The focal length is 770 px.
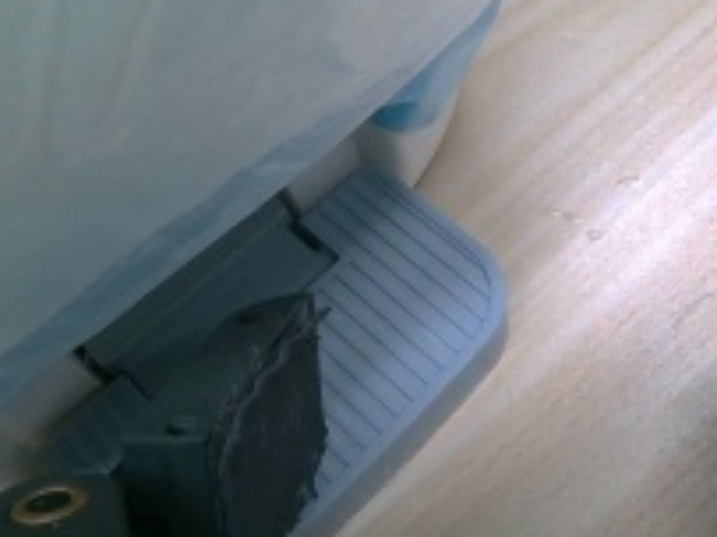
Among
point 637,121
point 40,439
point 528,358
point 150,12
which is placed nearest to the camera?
point 150,12

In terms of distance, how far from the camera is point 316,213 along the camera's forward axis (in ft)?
0.420

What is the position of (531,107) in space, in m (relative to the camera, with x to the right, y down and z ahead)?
(0.034, -0.031, 0.147)

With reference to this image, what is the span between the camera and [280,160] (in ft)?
0.295

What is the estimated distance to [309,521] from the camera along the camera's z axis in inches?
4.09

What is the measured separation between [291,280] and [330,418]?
0.068 ft

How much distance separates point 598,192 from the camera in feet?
0.428

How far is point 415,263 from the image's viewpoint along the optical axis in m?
0.120

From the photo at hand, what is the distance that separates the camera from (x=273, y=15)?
2.90 inches

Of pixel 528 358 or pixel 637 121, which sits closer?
pixel 528 358

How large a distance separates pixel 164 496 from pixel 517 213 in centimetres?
8.9

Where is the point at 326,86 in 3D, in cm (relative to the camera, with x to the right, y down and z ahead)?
(-0.3, -1.9, 8.5)

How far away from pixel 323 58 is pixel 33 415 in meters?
0.051

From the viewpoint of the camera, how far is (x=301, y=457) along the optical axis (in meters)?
0.079

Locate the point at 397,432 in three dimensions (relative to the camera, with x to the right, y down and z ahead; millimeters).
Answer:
(6, 23, 108)

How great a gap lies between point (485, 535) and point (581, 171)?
0.220 feet

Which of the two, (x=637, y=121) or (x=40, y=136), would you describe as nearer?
(x=40, y=136)

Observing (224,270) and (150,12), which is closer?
(150,12)

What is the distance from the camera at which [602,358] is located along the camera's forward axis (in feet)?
0.368

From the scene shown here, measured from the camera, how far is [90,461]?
0.092m

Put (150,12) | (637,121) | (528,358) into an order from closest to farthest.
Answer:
1. (150,12)
2. (528,358)
3. (637,121)

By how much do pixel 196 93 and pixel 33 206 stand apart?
0.017m

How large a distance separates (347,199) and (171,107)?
56 millimetres
